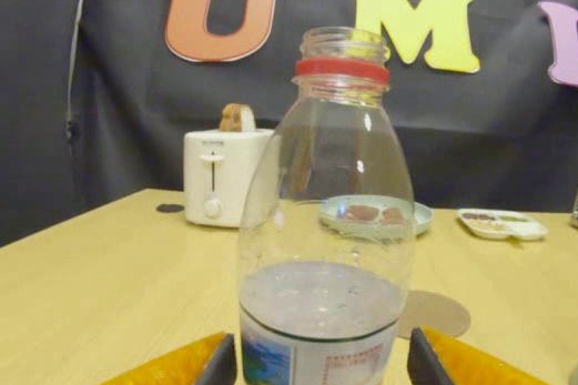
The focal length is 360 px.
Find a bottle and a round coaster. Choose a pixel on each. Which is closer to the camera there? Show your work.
Bottle: at (327, 214), depth ≈ 10.8 cm
Round coaster: at (436, 312), depth ≈ 29.9 cm
Comparison: 10.8 < 29.9
Closer to the camera: bottle
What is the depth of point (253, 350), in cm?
11.9
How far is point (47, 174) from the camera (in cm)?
73.9
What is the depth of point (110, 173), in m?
0.840
